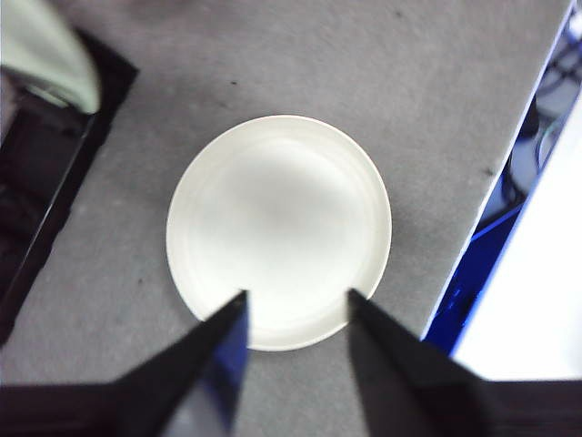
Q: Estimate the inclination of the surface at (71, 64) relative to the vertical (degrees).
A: 33°.
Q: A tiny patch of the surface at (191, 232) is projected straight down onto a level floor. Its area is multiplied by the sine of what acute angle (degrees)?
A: 69°.
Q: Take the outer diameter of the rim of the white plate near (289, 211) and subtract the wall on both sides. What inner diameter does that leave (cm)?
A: 18.4 cm.
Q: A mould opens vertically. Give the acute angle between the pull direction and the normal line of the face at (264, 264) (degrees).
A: 1°.
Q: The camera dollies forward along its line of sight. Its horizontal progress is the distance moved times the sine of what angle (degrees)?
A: 19°.
